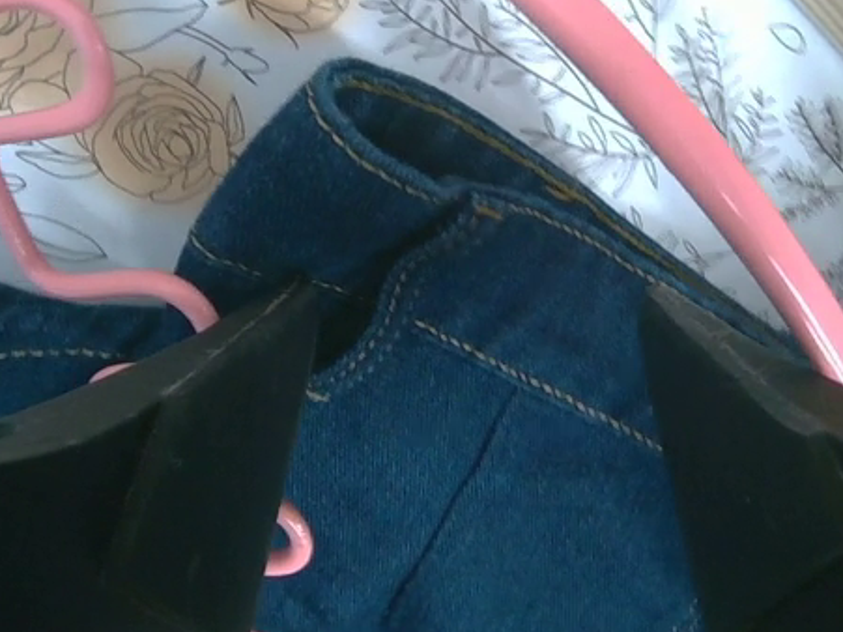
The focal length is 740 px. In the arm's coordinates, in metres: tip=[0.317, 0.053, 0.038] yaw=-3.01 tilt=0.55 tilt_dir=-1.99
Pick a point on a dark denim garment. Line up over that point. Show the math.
Dark denim garment: pixel (481, 487)
Where the gripper would land: (466, 290)
Offset right in the image: about 0.003 m
Offset up in the image: about -0.054 m
Image right, in the arm's axes = (cos(yaw), sin(yaw)) = (cos(-3.01), sin(-3.01)) = (-0.991, -0.131)
Image up, in the arm's axes = (-sin(yaw), cos(yaw)) = (0.131, -0.991)
Move = offset right * image right + offset up * image up = 0.003 * (-0.991, -0.131) + (-0.054) * (0.131, -0.991) = (-0.010, 0.053) m
New position = tip + move = (0.317, 0.053) + (-0.010, 0.053) = (0.307, 0.106) m
Length of the move = sqrt((-0.010)^2 + 0.053^2) = 0.054 m
Already lined up (within 0.02 m)? 0.054 >= 0.02, so no
